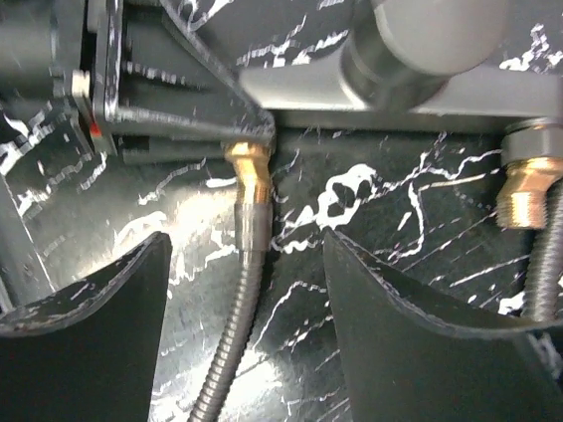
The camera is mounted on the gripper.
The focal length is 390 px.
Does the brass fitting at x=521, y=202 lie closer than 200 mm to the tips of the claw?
Yes.

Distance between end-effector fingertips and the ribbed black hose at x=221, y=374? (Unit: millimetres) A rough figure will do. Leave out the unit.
104

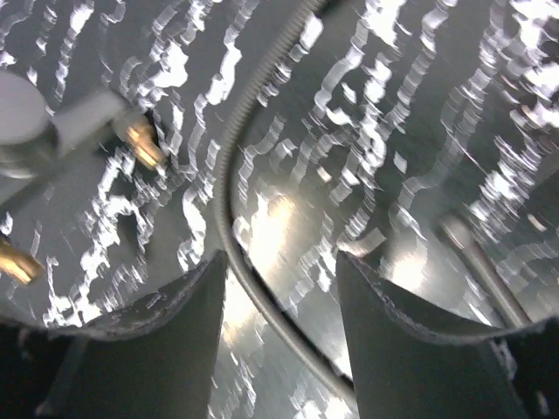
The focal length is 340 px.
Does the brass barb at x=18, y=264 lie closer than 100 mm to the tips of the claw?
No.

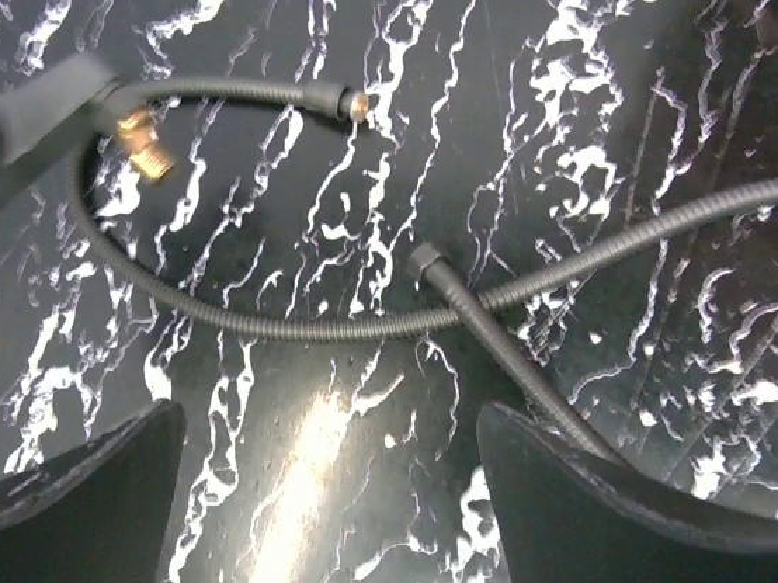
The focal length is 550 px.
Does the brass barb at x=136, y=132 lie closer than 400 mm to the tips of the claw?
Yes.

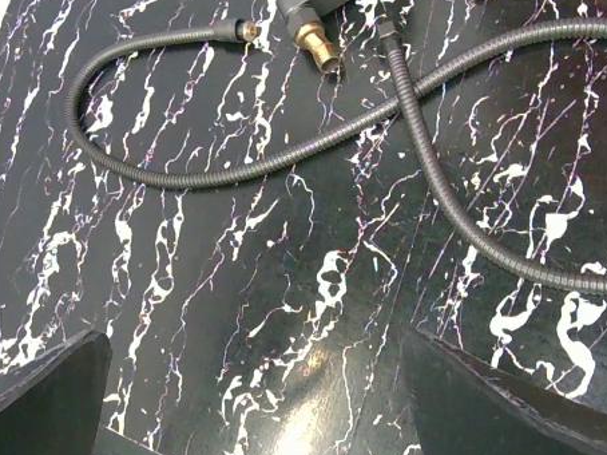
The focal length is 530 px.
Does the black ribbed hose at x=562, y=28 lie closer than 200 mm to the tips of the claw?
No.

